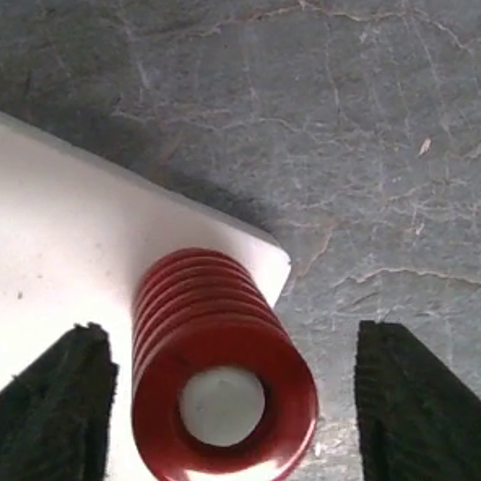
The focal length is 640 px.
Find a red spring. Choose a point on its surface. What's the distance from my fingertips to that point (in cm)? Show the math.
Where the fingertips would meet: pixel (243, 387), depth ~ 9.5 cm
Red spring: pixel (223, 389), depth ~ 10.0 cm
Forward = object depth - fingertip depth = 10.0 - 9.5 = 0.5 cm
Right of the fingertips ~ -0.3 cm
Down from the fingertips ~ 0.2 cm
Total distance = sqrt(forward**2 + right**2 + down**2) = sqrt(0.5**2 + (-0.3)**2 + 0.2**2) = 0.6 cm
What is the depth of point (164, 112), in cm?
16.6
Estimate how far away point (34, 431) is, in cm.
7.2
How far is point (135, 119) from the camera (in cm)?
16.5
